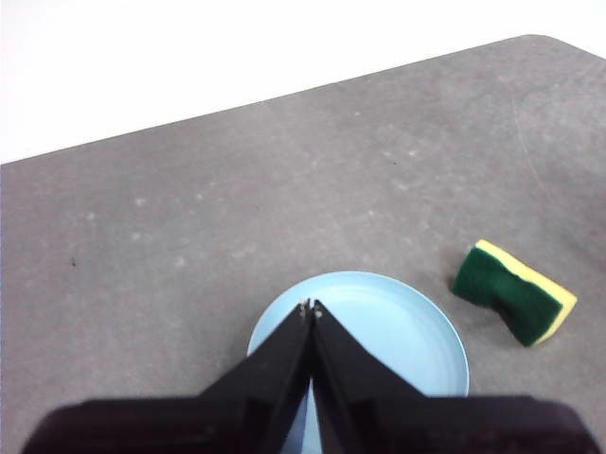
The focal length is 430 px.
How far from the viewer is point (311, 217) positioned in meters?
0.582

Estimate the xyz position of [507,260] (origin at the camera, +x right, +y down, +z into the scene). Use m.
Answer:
(0.194, 0.032, 0.426)

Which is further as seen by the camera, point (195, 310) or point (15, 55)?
point (15, 55)

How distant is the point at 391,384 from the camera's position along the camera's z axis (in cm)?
8.2

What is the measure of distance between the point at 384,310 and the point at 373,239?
0.385 ft

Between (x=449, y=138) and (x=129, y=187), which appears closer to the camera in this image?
(x=129, y=187)

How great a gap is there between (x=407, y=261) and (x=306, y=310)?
0.417m

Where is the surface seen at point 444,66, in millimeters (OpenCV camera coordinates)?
(286, -345, 921)

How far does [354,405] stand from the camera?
6.8 cm

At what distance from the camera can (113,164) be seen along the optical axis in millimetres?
684

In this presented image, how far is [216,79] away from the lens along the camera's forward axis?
2.457 ft

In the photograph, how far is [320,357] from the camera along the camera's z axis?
3.85 inches

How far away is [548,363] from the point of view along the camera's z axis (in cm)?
41.8

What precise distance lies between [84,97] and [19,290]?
1.073 feet

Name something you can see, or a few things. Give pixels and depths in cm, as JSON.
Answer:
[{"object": "sponge", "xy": [515, 291], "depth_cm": 41.9}, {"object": "plate", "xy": [398, 335], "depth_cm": 43.6}]

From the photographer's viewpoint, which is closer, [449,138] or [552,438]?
[552,438]

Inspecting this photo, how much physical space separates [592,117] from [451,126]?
248mm

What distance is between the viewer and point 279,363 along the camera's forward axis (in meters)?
0.090
